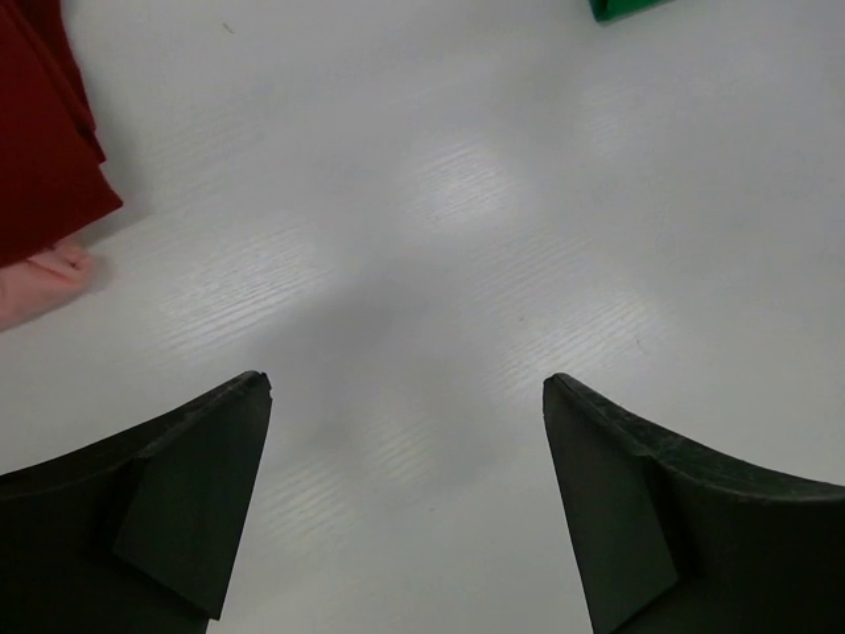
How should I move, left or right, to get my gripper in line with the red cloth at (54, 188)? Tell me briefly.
My answer: left.
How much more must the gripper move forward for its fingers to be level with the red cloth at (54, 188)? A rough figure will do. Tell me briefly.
4 in ahead.
